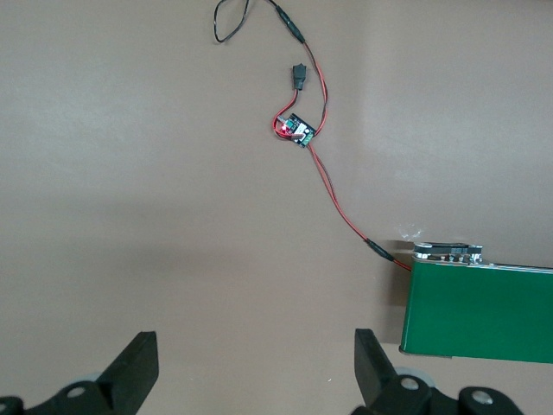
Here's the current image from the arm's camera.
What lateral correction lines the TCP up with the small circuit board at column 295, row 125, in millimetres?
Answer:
My estimate is 35 mm right.
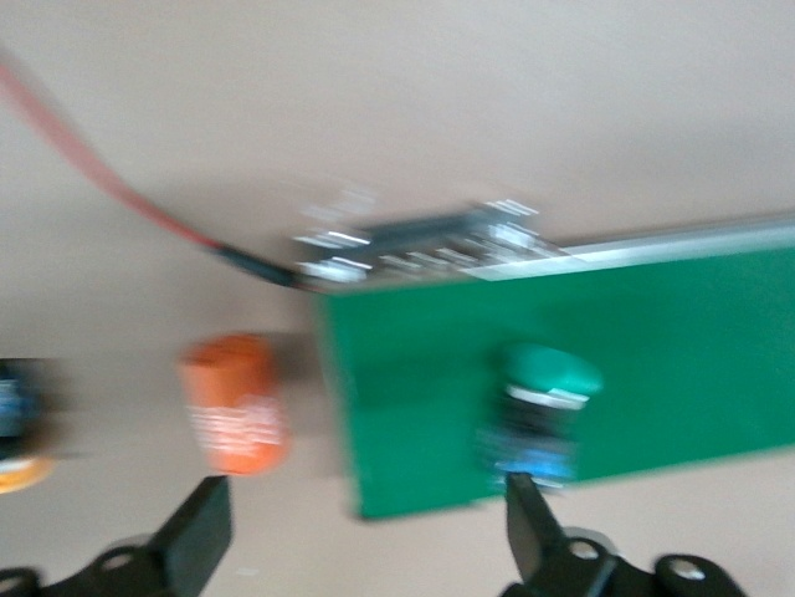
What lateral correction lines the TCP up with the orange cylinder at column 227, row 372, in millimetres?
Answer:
My estimate is 91 mm left.
